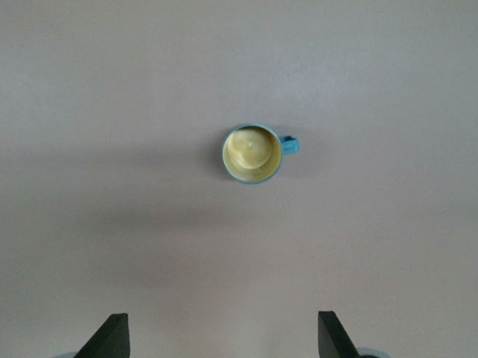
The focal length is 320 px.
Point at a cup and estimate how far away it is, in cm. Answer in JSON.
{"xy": [253, 149], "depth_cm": 51.6}
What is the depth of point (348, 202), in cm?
54.4
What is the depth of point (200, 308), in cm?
59.4
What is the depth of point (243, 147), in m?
0.514
